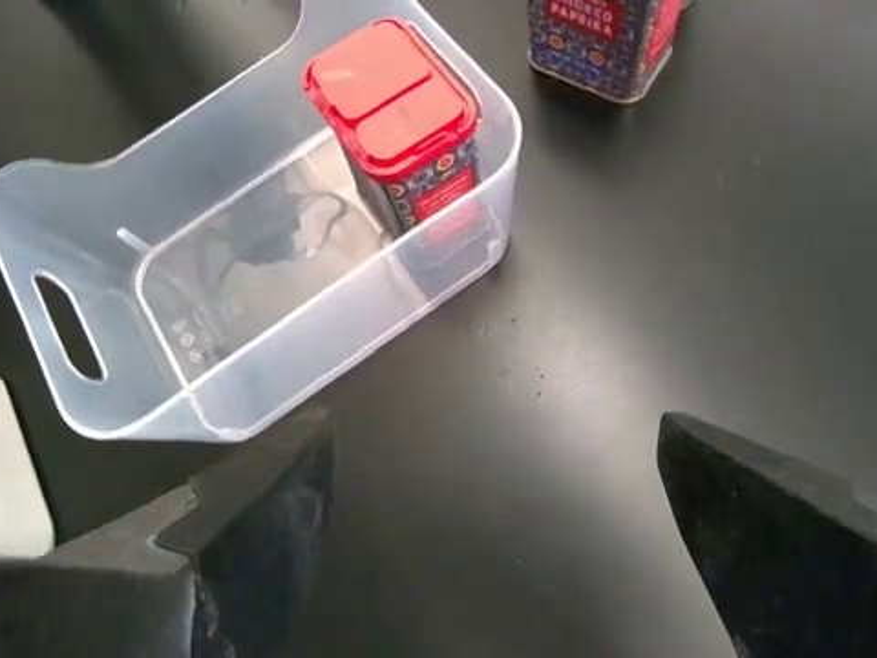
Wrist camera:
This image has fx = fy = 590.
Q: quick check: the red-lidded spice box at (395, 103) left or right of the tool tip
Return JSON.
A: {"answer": "left"}
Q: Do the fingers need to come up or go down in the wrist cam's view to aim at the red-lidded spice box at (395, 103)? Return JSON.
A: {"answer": "up"}
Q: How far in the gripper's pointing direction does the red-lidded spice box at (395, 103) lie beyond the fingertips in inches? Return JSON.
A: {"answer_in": 5.4}
